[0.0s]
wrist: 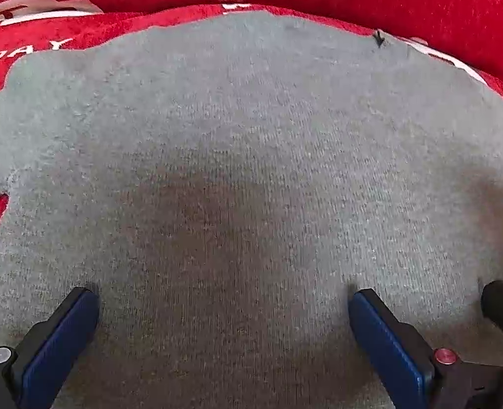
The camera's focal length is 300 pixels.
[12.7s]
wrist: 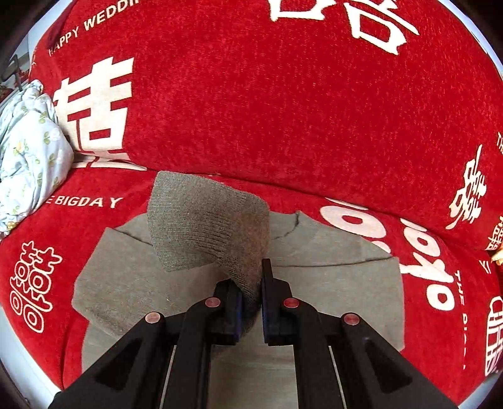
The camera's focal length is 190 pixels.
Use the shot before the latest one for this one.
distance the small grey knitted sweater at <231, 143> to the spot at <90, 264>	8.8 cm.
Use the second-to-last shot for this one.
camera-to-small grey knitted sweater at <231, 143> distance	15.2 cm.
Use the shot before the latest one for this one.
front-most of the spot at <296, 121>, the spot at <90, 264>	The spot at <90, 264>.
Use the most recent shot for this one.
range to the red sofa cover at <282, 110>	22.8 cm.
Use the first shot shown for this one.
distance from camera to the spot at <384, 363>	8.0 cm.
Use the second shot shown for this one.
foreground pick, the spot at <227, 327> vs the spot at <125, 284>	The spot at <227, 327>.
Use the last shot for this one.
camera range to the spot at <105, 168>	36.0 cm.
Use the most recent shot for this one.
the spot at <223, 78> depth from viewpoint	21.8 cm.
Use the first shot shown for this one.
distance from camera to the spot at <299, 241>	12.6 cm.
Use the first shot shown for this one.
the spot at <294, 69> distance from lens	19.9 cm.
